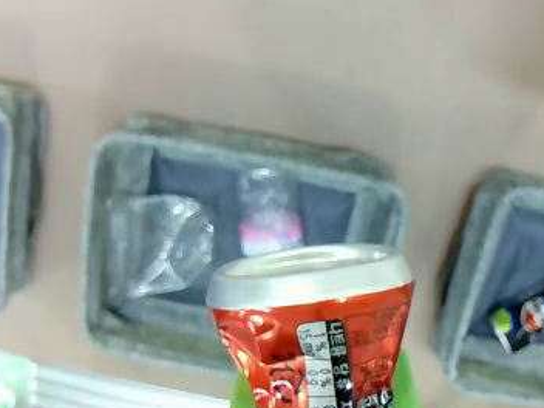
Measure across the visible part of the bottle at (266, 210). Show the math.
Real size ≈ 5.2 cm
Edges: (241, 214), (296, 206)
Size in the image = √((296 - 241)² + (214 - 206)²) = 56 px
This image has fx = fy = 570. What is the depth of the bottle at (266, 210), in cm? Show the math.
Depth = focal length · real size / size in the image = 570 · 5.2 / 56 = 52.9 cm
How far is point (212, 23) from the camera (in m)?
0.504
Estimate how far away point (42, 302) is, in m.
0.596
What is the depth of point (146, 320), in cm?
59.5
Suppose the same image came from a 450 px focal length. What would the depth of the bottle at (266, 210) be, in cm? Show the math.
Depth = focal length · real size / size in the image = 450 · 5.2 / 56 = 41.8 cm
